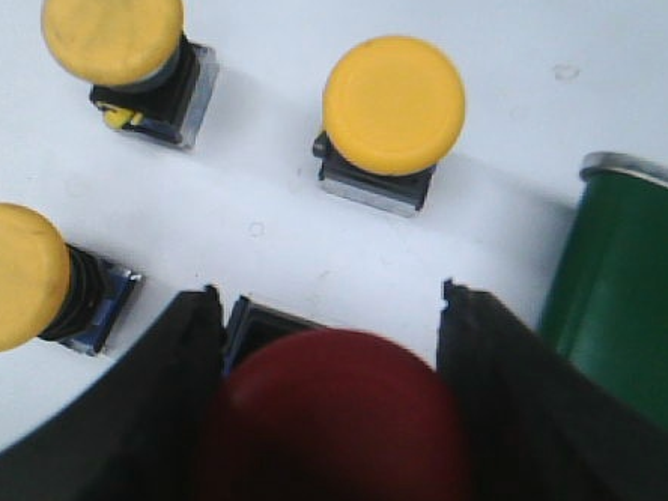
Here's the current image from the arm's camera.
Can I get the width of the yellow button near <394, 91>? 3.7 centimetres or so.
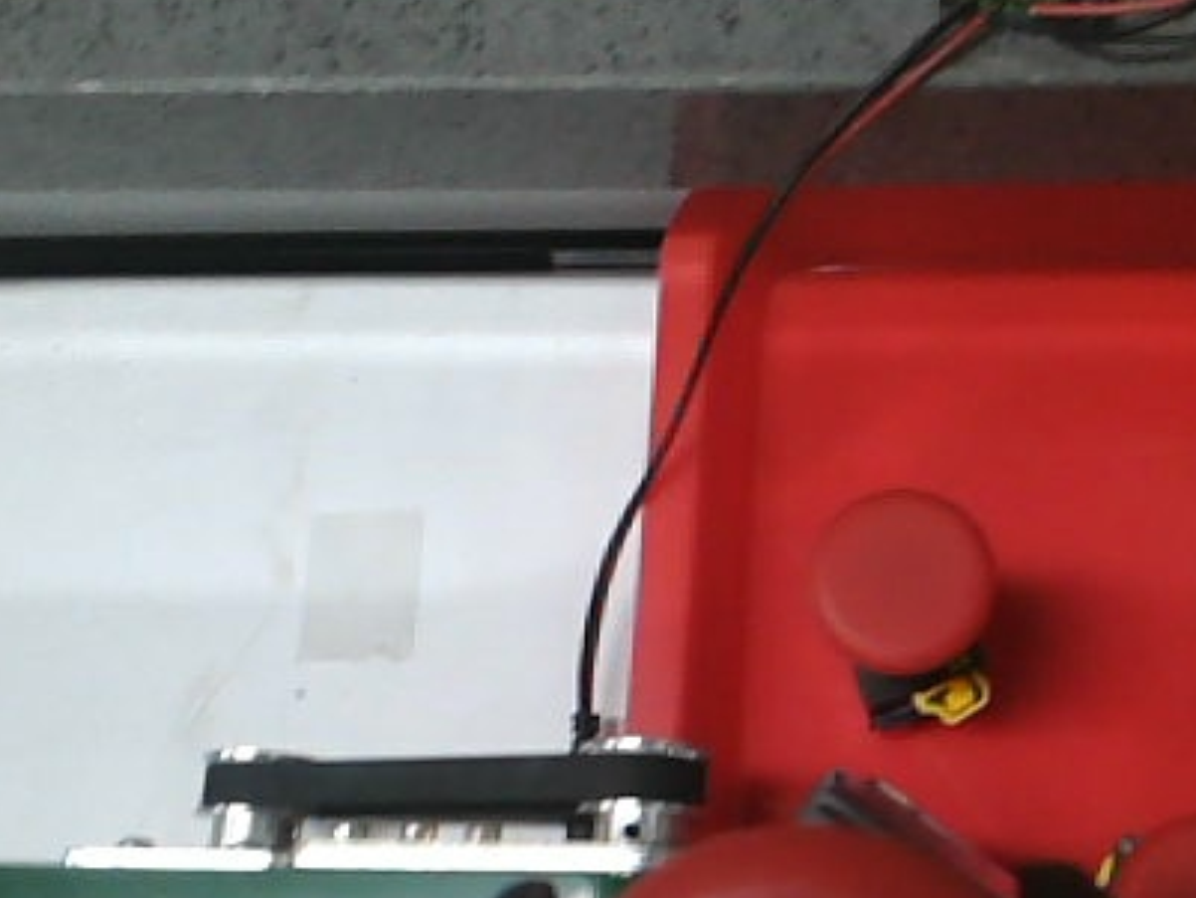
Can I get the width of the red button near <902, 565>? 3.5 centimetres or so.
